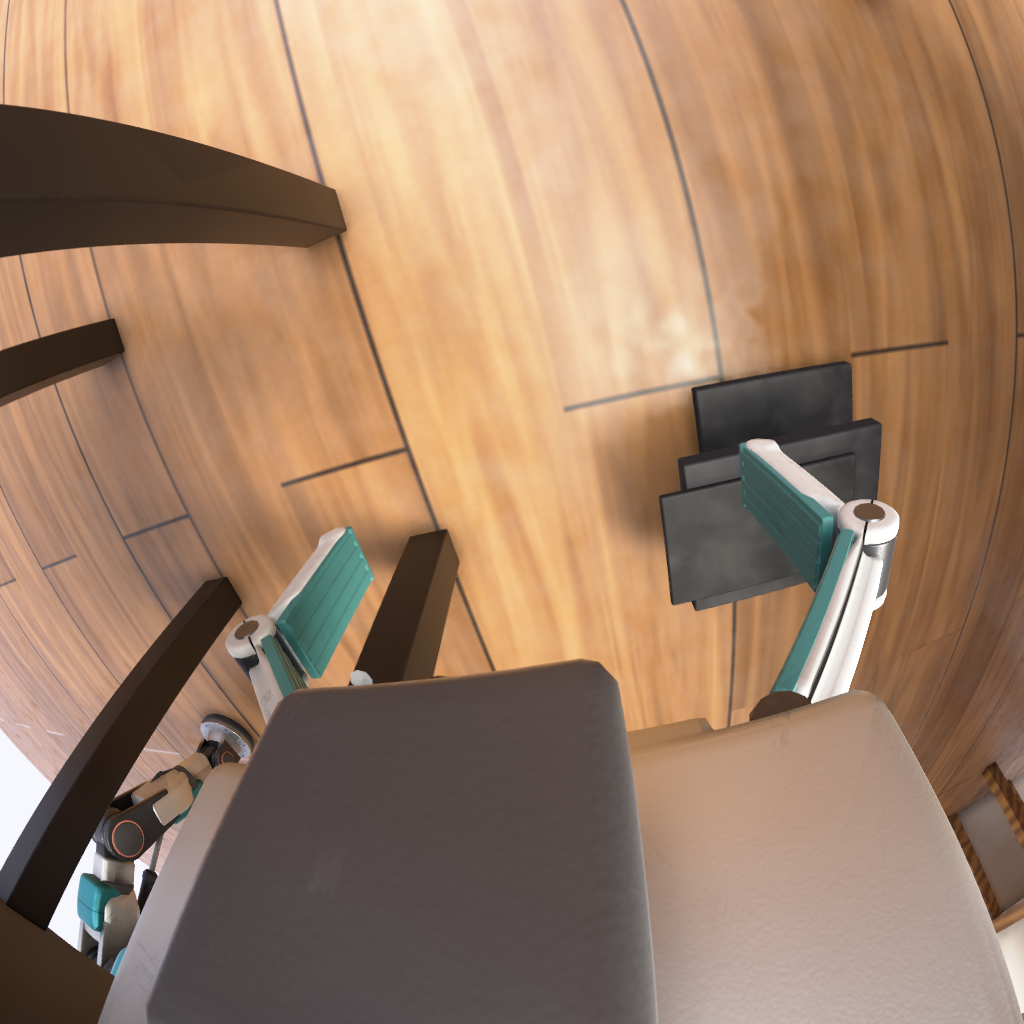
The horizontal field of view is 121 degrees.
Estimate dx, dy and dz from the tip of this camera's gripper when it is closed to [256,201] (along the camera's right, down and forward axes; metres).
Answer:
(-0.152, -0.171, 0.029)

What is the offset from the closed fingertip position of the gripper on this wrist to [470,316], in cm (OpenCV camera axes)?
(-4.5, -15.6, 19.2)

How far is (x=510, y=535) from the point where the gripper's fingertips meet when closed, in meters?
0.282

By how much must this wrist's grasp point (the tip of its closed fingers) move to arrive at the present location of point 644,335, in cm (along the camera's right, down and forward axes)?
(9.5, -14.4, 19.2)

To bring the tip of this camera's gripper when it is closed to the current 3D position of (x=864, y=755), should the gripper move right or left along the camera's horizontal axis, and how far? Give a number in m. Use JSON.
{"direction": "right", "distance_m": 0.025}

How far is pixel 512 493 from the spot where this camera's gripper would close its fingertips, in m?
0.262

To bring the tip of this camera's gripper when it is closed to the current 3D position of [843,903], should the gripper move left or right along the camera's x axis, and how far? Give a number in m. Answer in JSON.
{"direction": "right", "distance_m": 0.017}

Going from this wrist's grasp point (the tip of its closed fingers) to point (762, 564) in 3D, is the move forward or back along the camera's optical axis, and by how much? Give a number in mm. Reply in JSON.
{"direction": "forward", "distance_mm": 165}

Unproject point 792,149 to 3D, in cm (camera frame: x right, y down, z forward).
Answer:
(23.5, -30.4, 27.7)

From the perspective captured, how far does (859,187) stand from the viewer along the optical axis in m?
0.282

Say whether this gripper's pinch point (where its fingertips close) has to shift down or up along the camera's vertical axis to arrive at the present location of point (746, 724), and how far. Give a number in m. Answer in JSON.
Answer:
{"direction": "down", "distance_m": 0.024}

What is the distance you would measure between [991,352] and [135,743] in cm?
94.8

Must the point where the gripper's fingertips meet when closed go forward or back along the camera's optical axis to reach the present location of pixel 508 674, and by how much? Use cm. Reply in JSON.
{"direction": "back", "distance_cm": 13.6}

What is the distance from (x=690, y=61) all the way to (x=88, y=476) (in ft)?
2.523

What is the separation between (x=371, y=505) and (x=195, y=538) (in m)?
0.234

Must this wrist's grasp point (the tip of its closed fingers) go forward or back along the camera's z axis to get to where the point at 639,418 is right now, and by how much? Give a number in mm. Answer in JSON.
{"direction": "forward", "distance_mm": 225}

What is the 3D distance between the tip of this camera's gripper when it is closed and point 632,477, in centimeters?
26.9

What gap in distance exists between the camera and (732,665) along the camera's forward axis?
526 millimetres

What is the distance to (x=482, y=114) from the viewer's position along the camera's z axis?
0.286 metres

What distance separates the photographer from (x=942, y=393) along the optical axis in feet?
1.177
